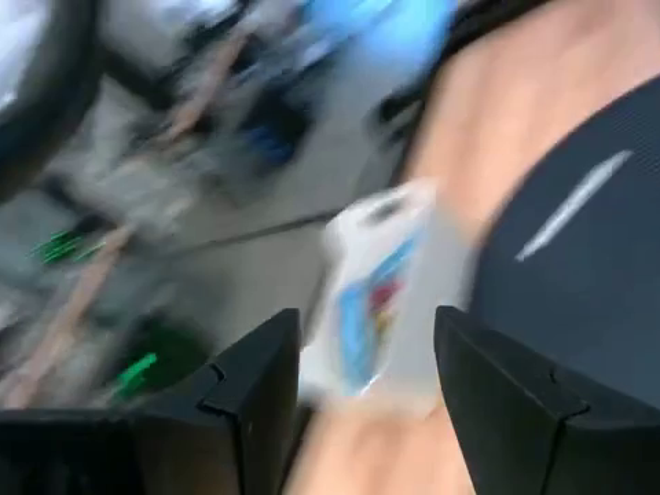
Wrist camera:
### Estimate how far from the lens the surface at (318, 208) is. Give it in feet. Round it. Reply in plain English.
Approximately 9 ft.

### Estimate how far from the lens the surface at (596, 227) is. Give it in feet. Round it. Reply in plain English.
Approximately 1 ft.

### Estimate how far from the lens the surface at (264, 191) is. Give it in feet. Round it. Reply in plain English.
Approximately 12 ft.

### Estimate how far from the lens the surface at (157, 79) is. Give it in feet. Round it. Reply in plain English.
Approximately 11 ft.

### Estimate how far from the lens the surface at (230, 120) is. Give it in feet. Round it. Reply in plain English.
Approximately 11 ft.

